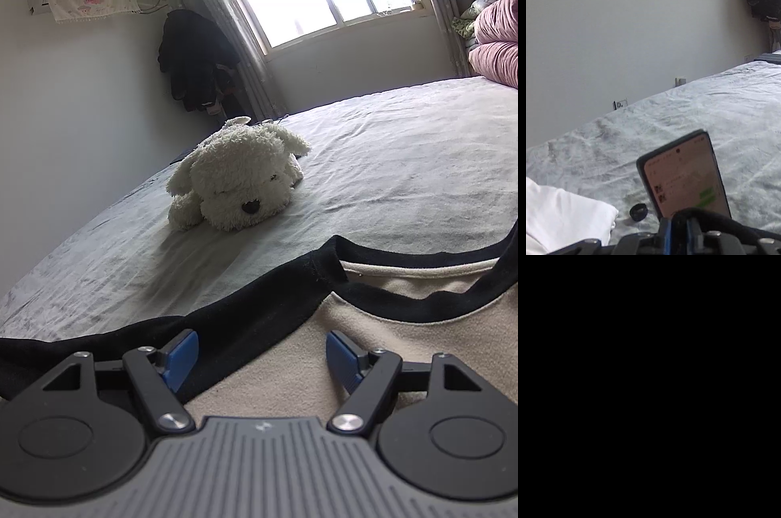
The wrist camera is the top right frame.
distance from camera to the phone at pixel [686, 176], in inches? 8.4
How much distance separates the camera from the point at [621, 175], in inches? 18.5
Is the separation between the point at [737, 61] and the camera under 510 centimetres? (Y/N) Y
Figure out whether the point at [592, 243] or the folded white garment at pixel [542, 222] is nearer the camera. point at [592, 243]
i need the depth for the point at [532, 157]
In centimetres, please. 62.4
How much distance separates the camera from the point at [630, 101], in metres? 1.580
